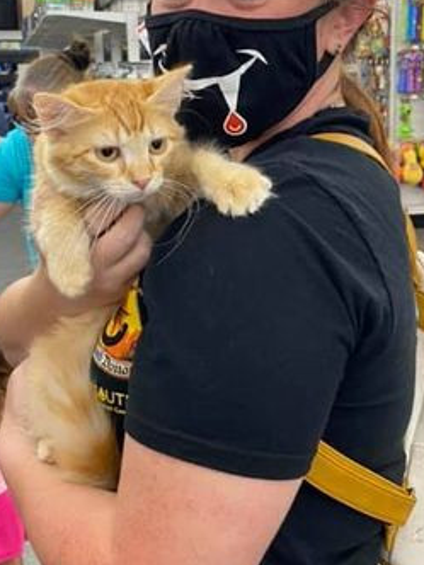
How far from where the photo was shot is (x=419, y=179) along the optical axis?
8.24 metres

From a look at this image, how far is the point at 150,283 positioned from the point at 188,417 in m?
0.13

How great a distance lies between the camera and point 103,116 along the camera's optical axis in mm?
1187

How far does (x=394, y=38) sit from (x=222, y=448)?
7944 mm

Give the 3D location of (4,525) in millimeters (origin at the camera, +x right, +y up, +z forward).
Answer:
(-575, -672, 2578)

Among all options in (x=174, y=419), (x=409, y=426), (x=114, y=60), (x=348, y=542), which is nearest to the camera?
(x=174, y=419)

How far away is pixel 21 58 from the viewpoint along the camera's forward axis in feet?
59.5

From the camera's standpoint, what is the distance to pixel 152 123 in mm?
1153

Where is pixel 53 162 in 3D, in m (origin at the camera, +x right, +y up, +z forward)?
(-0.21, 0.16, 1.22)

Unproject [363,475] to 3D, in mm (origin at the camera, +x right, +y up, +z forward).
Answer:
(146, -185, 882)

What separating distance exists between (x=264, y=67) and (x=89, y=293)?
0.31 metres

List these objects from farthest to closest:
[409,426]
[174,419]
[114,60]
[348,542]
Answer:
[114,60], [409,426], [348,542], [174,419]

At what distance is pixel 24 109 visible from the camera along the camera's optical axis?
3.05 meters

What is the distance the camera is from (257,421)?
73cm

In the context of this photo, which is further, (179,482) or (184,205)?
(184,205)

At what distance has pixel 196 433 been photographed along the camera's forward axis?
2.39ft

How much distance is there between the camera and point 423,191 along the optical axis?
874cm

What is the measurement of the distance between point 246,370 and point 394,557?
0.53 metres

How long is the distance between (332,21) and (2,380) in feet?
5.82

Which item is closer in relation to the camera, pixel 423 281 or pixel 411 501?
pixel 411 501

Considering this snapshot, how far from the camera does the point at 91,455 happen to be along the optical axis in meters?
1.01

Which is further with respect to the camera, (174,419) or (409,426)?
(409,426)

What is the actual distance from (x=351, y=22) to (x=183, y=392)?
1.69ft
